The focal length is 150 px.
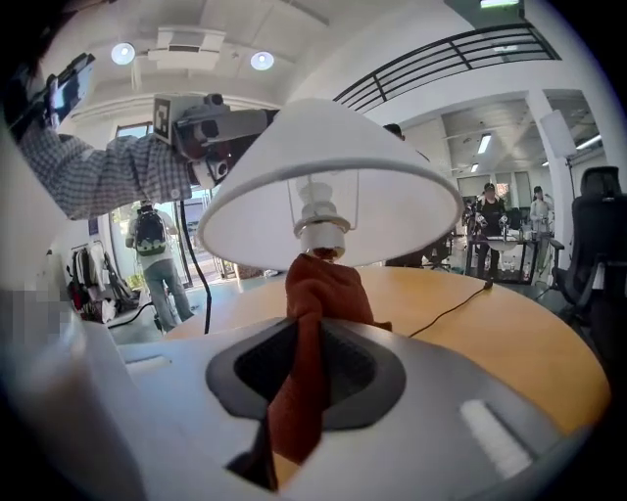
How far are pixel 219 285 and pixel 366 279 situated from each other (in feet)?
10.678

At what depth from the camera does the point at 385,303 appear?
0.357 metres

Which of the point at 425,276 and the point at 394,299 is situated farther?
the point at 425,276

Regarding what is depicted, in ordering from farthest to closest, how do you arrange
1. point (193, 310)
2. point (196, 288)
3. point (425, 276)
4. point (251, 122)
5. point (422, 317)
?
1. point (196, 288)
2. point (193, 310)
3. point (425, 276)
4. point (422, 317)
5. point (251, 122)

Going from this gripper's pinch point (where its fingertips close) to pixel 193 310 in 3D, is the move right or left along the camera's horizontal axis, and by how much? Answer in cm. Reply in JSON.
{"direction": "left", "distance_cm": 178.0}

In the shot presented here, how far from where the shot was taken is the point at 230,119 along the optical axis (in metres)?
0.117

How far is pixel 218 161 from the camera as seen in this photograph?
0.580 feet

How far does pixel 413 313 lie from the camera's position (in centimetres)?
28.9

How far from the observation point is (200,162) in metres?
0.155

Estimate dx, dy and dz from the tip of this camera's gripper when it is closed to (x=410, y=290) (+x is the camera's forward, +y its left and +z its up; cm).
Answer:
(28.4, -31.1, -7.9)

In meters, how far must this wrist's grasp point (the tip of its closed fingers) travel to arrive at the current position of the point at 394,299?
0.364

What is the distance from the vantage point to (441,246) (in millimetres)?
2085

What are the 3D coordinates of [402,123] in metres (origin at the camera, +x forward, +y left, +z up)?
(1.579, -1.332, 1.802)

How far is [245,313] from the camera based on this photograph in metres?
0.412

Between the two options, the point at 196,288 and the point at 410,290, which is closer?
the point at 410,290

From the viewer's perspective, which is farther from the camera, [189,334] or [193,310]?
[193,310]

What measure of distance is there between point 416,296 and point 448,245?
107.69 inches

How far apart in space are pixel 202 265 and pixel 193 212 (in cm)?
129.9

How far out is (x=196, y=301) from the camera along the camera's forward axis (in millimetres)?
2101

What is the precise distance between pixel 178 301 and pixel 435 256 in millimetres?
4123

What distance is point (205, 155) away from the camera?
15.2cm

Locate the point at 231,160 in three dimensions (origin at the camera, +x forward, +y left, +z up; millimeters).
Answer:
(190, 119, 130)

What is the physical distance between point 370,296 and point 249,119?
0.475m

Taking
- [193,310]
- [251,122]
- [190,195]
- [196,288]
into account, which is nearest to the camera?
[251,122]

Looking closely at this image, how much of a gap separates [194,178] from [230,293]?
108.83 inches

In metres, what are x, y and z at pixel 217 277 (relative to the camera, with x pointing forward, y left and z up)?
(3.294, 2.340, -0.763)

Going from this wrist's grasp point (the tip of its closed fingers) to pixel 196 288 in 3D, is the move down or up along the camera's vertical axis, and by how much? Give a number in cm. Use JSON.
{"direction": "down", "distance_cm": 86.7}
